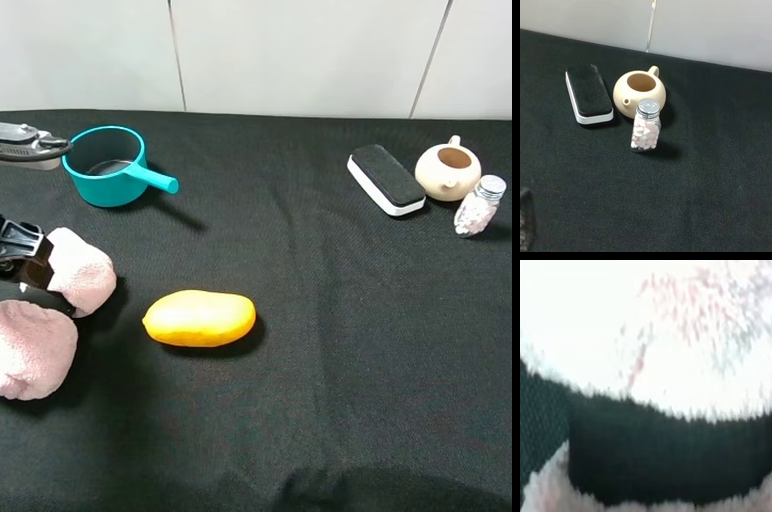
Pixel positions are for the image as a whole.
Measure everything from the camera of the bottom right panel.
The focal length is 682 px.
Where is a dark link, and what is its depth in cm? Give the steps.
Position in the image: (672, 455)
Opposite edges: (569, 446), (771, 469)
Apparent span = sqrt((771 - 569)^2 + (469 - 446)^2) = 203 px
Actual span ≈ 4.8 cm
Distance = focal length * actual span / apparent span = 682 * 4.8 / 203 = 16.1 cm
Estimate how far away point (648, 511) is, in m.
0.153
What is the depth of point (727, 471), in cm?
15.4
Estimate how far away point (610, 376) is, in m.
0.145
